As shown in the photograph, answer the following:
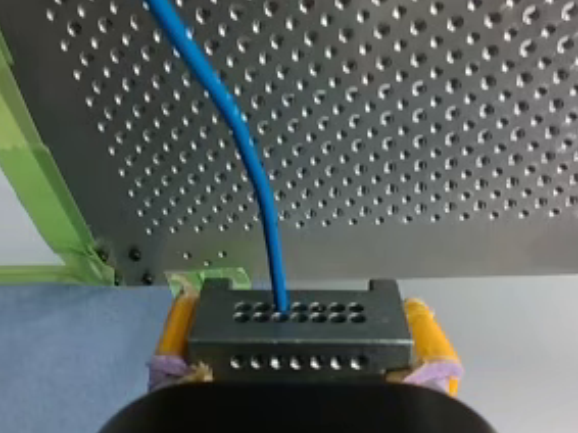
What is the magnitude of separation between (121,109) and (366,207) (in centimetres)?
18.5

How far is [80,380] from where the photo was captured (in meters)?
0.667

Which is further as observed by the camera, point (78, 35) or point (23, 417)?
point (23, 417)

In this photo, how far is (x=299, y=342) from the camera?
0.110 meters

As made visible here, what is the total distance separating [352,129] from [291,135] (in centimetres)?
4.1

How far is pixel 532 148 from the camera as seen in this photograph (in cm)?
39.8

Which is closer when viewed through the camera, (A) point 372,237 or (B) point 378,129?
(B) point 378,129

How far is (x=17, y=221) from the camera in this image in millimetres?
498

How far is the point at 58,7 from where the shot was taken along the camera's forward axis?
1.184ft

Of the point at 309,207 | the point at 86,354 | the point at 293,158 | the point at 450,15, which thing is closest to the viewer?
the point at 450,15

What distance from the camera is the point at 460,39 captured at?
1.149 feet

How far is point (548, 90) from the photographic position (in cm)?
36.7

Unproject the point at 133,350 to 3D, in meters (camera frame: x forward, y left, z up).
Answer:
(0.649, 0.164, -0.141)

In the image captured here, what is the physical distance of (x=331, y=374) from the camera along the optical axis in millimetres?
113

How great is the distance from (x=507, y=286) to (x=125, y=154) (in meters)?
0.384

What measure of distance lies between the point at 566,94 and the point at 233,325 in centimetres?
32.3

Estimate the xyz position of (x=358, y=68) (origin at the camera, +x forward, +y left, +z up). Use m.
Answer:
(0.369, -0.042, 0.089)
